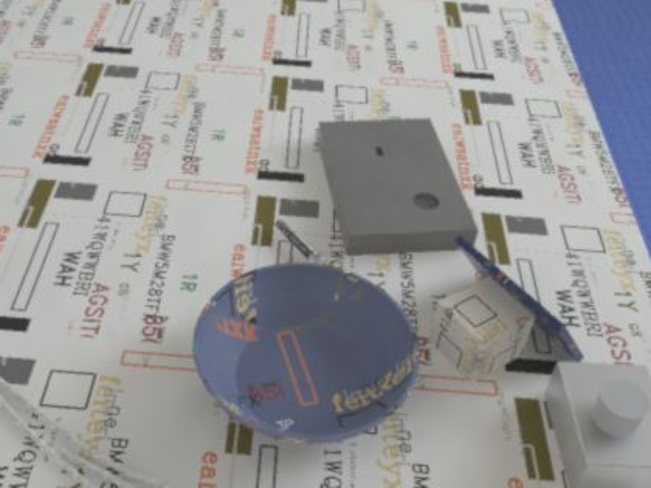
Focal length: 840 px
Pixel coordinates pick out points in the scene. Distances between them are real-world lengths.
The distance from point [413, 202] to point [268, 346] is 0.18 metres.
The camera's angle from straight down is 47°.
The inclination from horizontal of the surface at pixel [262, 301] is 51°.
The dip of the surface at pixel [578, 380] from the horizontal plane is 0°.
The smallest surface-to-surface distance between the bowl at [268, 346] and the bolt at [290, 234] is 0.04 metres.
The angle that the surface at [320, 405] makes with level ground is 0°.
